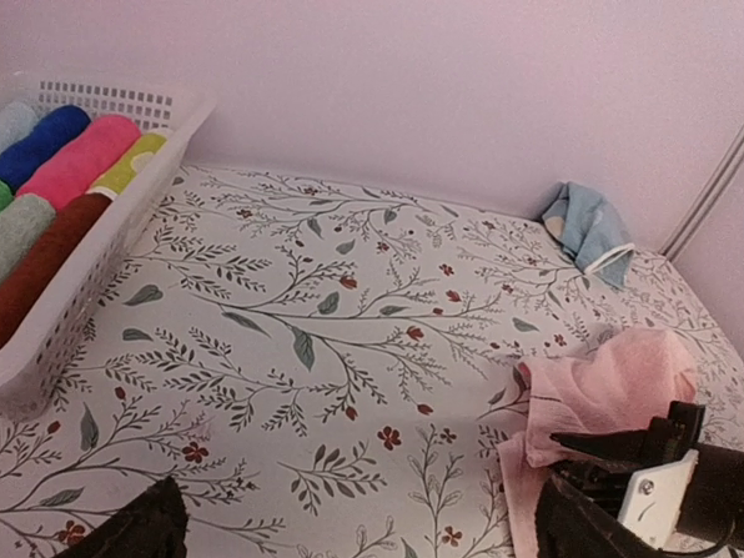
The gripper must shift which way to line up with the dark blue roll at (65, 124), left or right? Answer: Left
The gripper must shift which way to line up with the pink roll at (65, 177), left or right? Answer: Left
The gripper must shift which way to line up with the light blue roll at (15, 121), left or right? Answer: Left
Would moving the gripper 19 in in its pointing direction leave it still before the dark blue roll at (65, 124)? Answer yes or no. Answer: No
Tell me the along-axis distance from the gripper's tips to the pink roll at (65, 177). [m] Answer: 0.209 m
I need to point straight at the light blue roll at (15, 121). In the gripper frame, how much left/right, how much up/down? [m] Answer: 0.327 m left; 0.110 m up
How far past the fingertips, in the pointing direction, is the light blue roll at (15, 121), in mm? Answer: 267 mm
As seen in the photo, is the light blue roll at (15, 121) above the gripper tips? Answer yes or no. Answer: Yes
